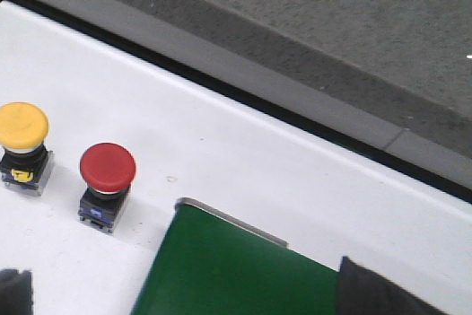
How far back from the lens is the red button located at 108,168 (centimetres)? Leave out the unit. 29
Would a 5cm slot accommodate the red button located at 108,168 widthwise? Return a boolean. True
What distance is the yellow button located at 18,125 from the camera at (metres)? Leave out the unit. 0.30
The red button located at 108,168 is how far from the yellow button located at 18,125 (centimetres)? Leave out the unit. 7
